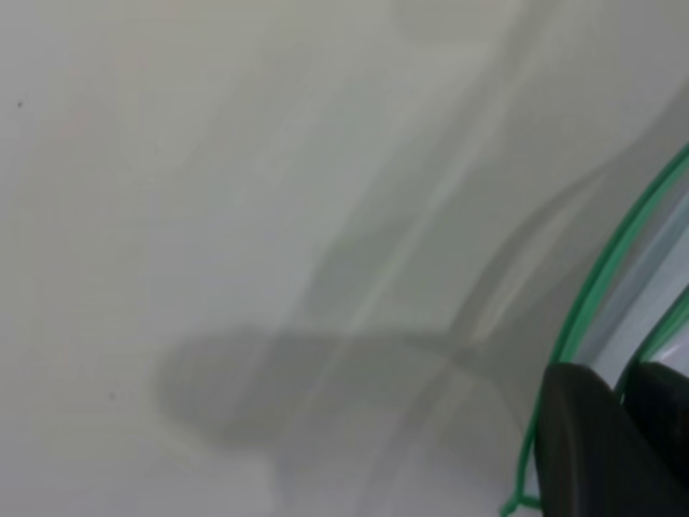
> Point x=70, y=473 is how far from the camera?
About 19.9 centimeters.
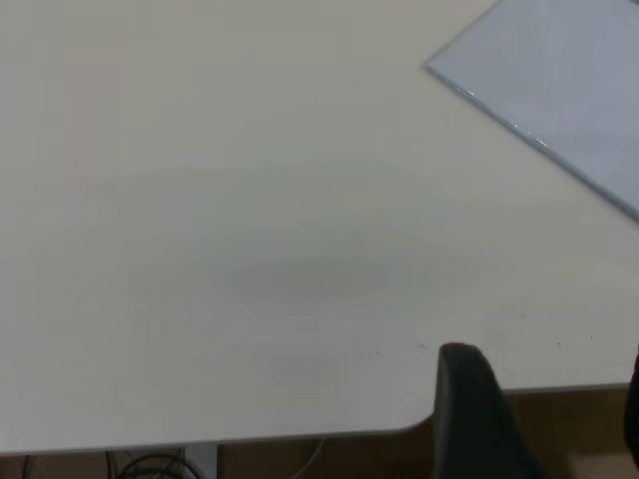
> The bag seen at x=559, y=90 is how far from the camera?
About 57.5 centimeters.
